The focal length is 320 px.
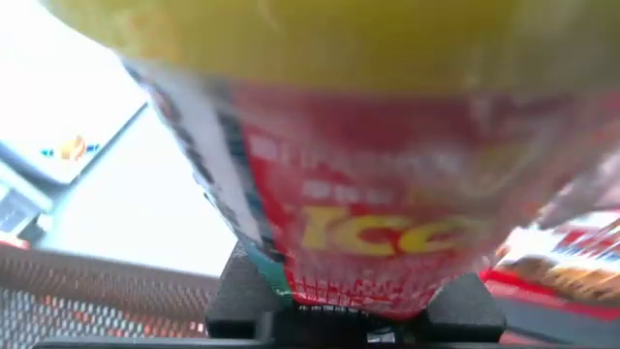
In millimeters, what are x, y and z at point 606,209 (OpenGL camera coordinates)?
(149, -16, -156)

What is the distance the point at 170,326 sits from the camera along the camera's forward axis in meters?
0.38

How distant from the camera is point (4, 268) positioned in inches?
15.16

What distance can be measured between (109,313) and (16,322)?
120 mm

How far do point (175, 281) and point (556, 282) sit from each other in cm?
34.4

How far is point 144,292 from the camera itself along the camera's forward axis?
0.36 metres

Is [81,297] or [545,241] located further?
[81,297]

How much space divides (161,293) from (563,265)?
374mm

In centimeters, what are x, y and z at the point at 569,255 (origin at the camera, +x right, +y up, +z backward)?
(15.8, -4.7, -18.9)

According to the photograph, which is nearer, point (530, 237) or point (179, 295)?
point (530, 237)

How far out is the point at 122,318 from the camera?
0.39 metres

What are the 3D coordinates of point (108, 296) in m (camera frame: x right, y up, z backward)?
(-0.247, -0.144, -0.382)

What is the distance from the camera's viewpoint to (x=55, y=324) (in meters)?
0.39

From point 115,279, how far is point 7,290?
20.3 cm

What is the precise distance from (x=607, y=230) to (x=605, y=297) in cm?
8.3

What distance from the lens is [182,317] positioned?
1.238 ft

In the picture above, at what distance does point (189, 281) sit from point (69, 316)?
7.84 inches

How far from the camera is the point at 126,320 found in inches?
15.39

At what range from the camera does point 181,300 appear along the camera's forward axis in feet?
1.17

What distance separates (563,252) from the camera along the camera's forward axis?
0.19m

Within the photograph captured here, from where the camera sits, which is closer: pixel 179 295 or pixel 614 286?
pixel 614 286
